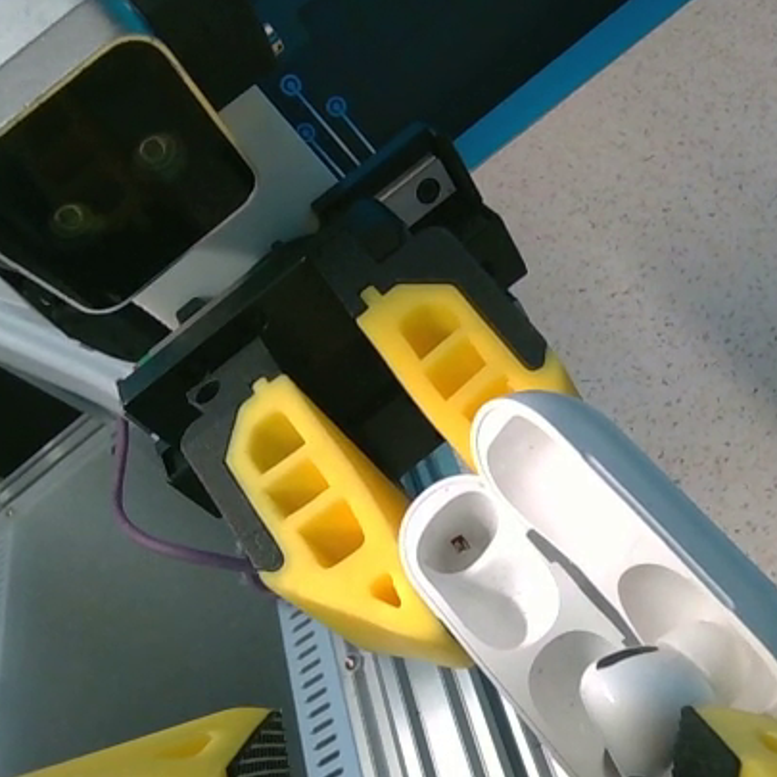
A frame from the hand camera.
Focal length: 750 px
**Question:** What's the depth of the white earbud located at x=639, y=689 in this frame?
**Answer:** ~9.4 centimeters

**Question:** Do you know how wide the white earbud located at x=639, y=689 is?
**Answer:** ~1.5 centimeters

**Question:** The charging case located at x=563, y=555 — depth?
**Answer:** ~11.1 centimeters

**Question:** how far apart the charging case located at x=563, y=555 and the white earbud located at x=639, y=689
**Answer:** ~2.4 centimeters

